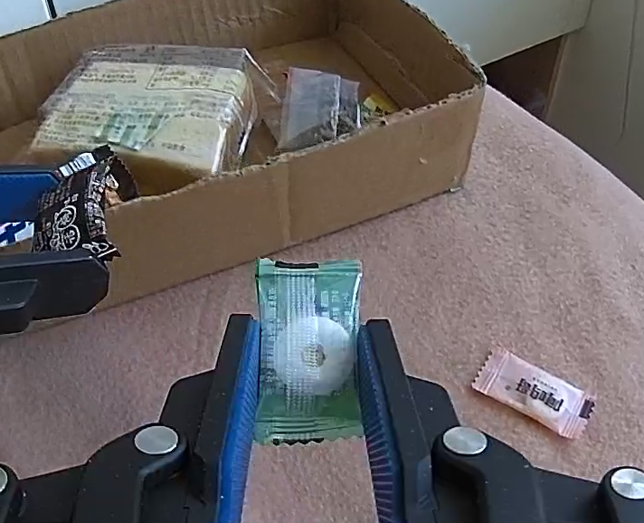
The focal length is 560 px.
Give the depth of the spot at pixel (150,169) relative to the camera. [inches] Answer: 9.6 inches
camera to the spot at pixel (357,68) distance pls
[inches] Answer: 13.2 inches
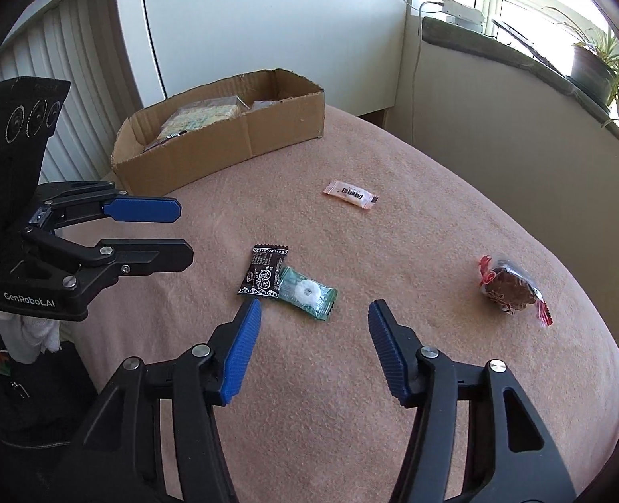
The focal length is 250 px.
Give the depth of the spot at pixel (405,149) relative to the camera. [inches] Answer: 10.6 inches
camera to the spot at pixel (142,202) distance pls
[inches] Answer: 5.5 inches
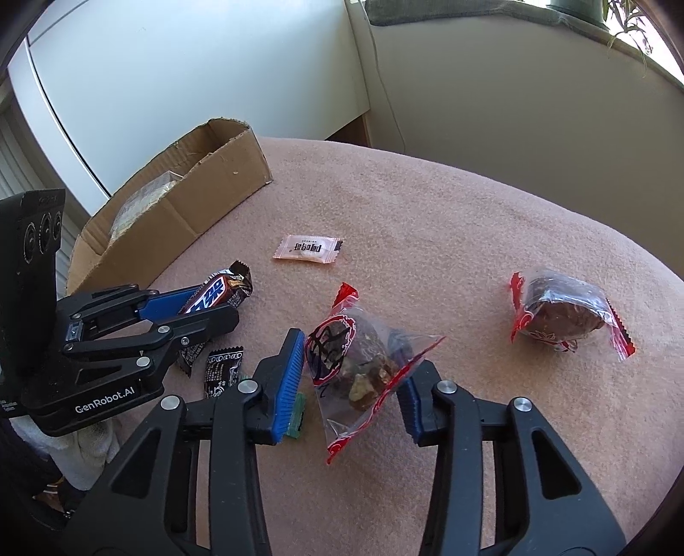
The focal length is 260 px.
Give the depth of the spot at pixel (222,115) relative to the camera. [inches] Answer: 13.8 inches
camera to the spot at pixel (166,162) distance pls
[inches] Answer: 11.3 inches
